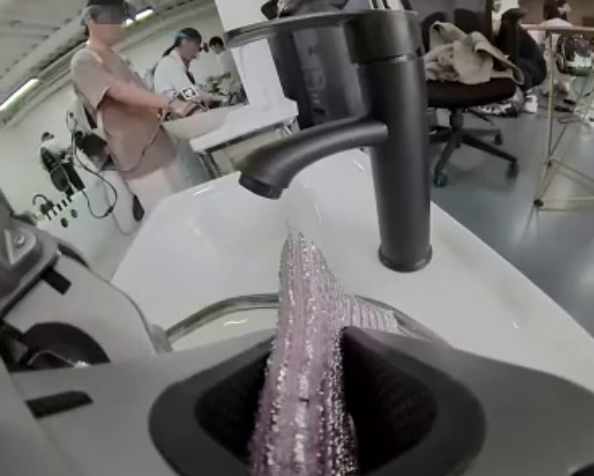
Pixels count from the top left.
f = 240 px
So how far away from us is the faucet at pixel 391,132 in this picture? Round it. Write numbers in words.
twelve centimetres
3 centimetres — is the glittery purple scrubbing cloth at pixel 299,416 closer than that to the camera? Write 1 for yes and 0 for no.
0
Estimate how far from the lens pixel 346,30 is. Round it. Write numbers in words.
ten centimetres
